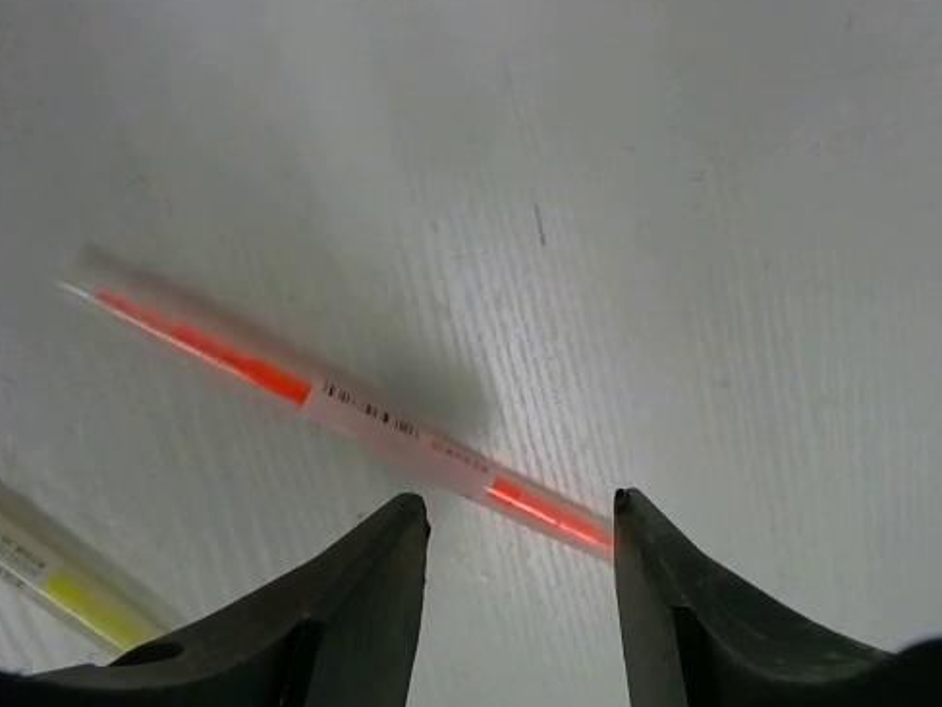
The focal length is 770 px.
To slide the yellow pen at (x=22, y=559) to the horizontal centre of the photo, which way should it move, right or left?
right
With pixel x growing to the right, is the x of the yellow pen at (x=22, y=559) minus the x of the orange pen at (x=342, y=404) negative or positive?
negative
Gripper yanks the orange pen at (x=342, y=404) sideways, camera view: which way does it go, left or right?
right
